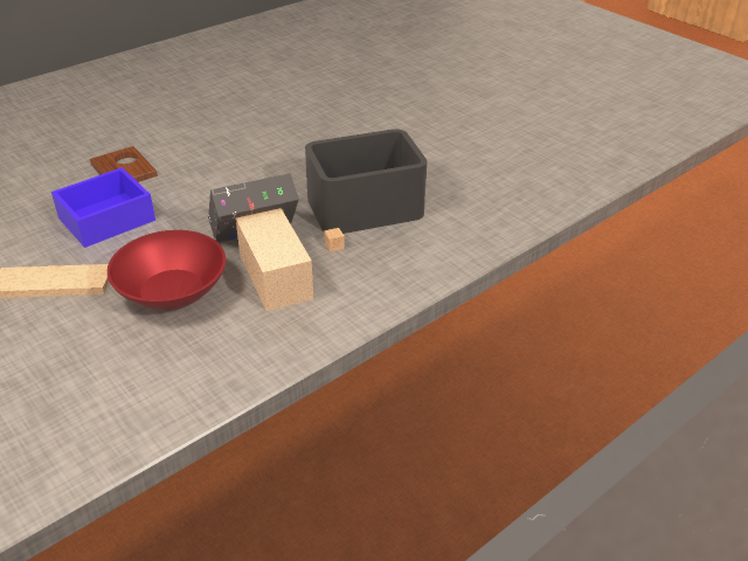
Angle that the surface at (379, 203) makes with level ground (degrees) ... 90
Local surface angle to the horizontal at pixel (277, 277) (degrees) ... 90
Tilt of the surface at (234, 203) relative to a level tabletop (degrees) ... 33
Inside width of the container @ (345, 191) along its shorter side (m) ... 0.083
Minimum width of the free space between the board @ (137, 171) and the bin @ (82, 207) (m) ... 0.017
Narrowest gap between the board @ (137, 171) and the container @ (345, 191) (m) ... 0.212
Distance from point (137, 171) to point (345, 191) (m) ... 0.313
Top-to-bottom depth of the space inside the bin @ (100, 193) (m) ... 0.034
